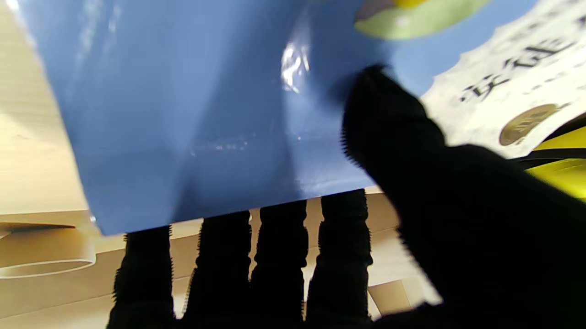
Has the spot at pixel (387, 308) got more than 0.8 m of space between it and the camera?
Nope
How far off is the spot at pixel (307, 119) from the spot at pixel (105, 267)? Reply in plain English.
Estimated: 0.426 m.
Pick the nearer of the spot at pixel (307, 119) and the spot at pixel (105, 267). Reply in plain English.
It looks like the spot at pixel (307, 119) is nearer.
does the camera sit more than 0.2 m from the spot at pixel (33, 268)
Yep
